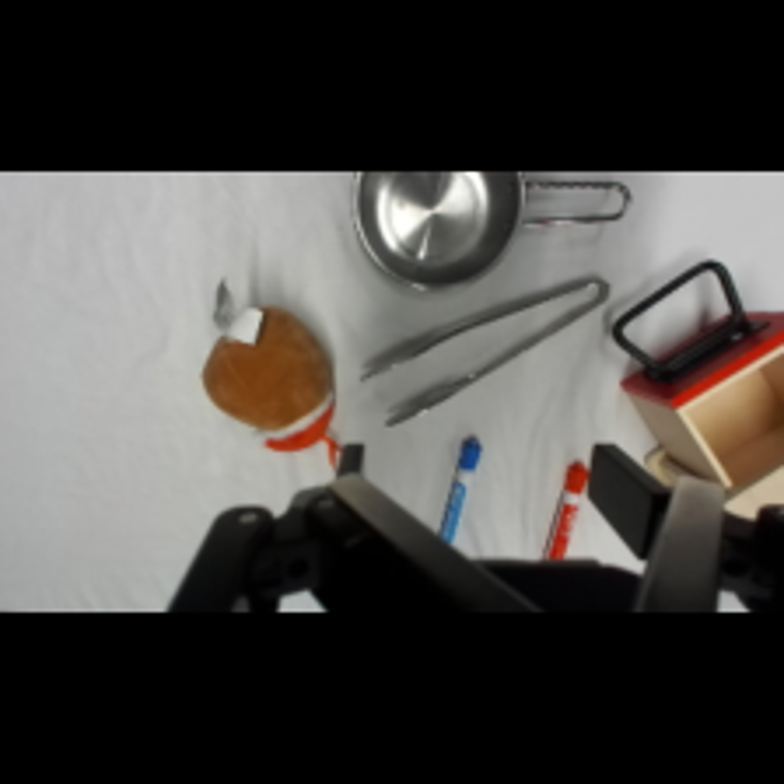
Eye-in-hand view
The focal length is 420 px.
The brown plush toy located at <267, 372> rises 3.1 inches from the tabletop.
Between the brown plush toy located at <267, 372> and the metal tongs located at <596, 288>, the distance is 12.1 inches.
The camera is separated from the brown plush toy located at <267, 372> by 13.2 inches.
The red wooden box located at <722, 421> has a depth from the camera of 16.7 inches.
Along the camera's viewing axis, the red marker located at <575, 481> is 17.3 inches out.
